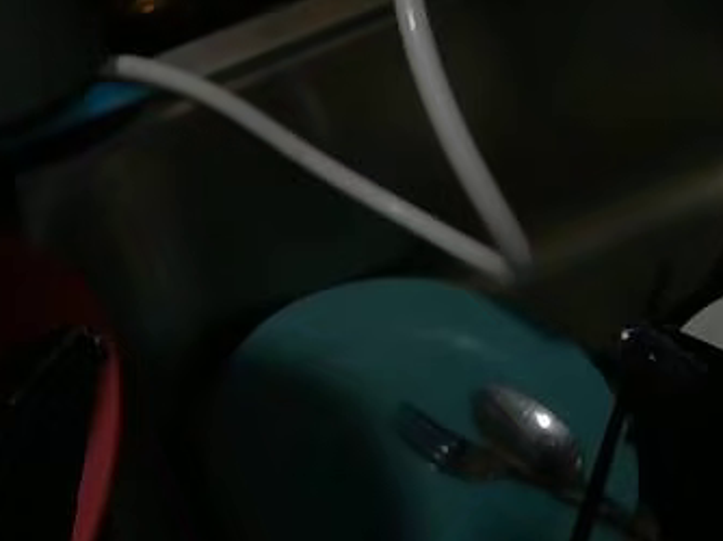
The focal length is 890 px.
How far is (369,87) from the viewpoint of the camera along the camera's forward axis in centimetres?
43.7

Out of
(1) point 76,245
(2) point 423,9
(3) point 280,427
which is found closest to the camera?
(2) point 423,9

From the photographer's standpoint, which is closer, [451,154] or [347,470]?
[451,154]

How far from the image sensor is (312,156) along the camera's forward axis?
0.42 m

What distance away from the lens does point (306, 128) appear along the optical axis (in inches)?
17.01

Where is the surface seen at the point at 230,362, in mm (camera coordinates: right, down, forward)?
(-69, 47, 459)

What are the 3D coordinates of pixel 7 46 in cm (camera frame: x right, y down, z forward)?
(-14.1, -8.9, 34.0)

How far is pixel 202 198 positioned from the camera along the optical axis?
0.42 meters

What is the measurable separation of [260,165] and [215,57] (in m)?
0.06

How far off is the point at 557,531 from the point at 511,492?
0.03m

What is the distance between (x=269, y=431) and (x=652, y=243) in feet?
0.83

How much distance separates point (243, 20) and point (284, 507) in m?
0.23

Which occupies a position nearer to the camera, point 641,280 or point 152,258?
point 152,258

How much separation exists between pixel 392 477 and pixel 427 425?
3.4cm

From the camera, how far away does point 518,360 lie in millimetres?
473

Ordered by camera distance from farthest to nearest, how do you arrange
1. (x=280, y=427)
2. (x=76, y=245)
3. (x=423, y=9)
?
(x=280, y=427)
(x=76, y=245)
(x=423, y=9)

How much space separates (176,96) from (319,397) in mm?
169

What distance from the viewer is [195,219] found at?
0.43 m

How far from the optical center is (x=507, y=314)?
0.49 metres

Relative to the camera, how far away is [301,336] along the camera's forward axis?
47.8cm

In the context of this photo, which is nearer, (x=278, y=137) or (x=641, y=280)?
(x=278, y=137)

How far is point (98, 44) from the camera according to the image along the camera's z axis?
380 mm

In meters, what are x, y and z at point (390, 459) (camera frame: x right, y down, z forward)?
(0.013, 0.093, 0.441)
